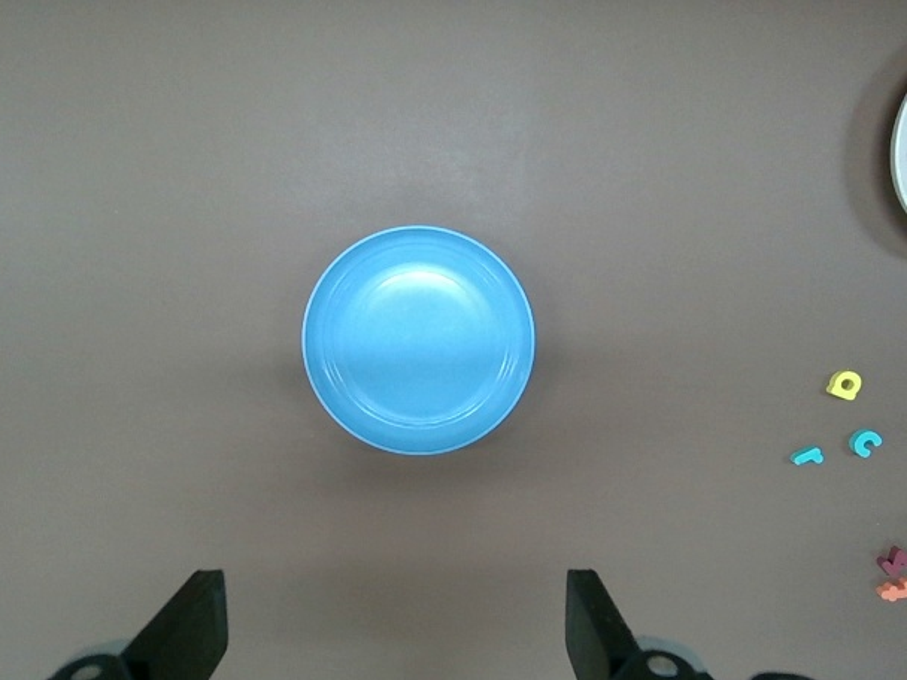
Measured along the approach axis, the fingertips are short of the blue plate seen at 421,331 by 0.350 m.
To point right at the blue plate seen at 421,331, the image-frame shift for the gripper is up.
